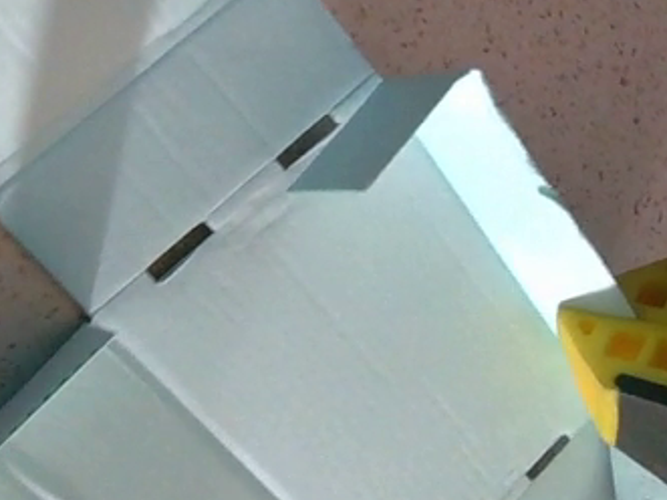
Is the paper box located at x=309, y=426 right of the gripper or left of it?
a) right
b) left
b
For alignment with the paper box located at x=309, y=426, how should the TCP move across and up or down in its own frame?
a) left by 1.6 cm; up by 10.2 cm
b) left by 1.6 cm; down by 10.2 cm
b
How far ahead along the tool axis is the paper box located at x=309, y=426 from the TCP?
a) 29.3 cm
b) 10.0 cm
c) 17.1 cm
b
